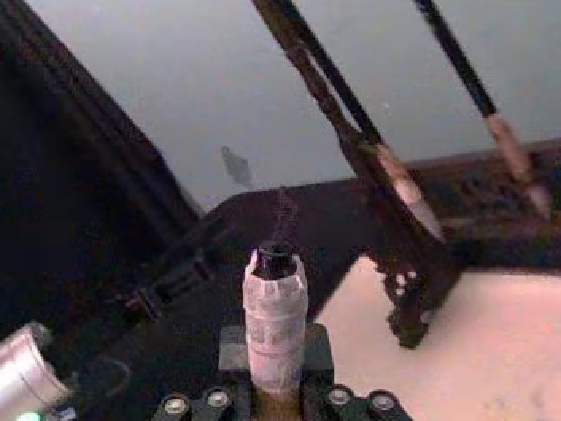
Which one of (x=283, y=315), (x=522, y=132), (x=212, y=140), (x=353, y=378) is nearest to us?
(x=283, y=315)

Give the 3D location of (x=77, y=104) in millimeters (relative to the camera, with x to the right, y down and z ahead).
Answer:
(-330, -172, 986)

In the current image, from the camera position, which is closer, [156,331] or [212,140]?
[156,331]

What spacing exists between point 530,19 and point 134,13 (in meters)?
0.515

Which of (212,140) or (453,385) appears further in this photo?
(212,140)

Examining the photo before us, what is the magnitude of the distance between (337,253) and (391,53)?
7.55 inches

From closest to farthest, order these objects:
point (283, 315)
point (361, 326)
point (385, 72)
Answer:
point (283, 315), point (361, 326), point (385, 72)

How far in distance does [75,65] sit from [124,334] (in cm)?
69.7

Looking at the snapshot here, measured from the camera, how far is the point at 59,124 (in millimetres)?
983

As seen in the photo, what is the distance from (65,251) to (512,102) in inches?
28.05

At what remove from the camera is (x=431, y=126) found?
1.966ft

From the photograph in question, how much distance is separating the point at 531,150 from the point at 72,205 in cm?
80.6

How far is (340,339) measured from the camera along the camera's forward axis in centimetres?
48.7

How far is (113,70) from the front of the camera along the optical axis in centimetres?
93.9

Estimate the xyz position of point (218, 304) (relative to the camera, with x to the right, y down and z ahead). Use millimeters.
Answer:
(-66, 98, 672)

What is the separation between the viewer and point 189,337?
0.653 m

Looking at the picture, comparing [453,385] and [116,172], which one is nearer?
[453,385]

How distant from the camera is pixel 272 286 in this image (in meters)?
0.132

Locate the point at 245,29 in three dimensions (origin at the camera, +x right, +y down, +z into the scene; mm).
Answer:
(-39, -200, 674)

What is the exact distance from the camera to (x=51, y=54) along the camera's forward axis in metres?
0.972

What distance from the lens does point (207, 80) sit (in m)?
0.791

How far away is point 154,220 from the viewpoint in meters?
1.050

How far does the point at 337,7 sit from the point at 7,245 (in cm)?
63.5
